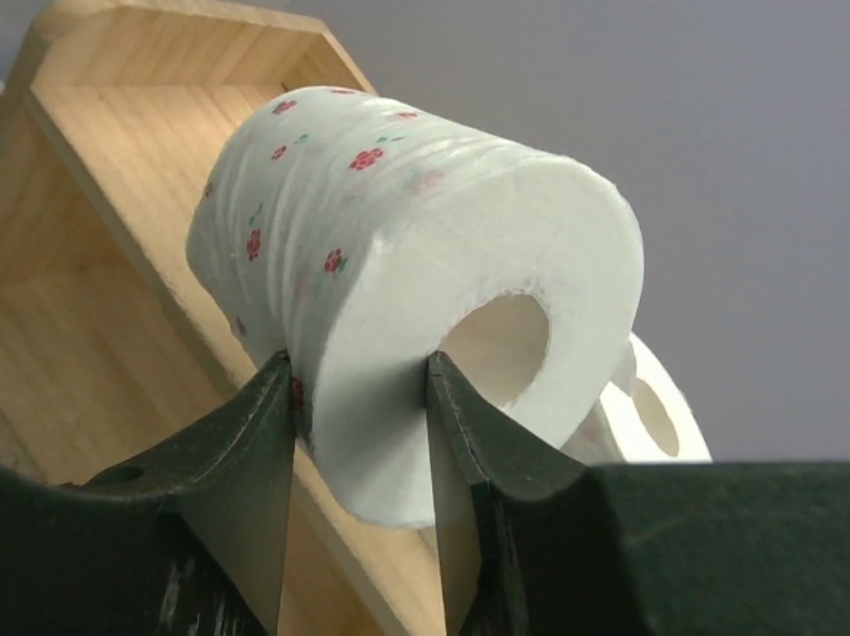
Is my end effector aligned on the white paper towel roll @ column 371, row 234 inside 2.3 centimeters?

No

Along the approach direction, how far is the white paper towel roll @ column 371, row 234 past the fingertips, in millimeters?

I'd say 5 millimeters.

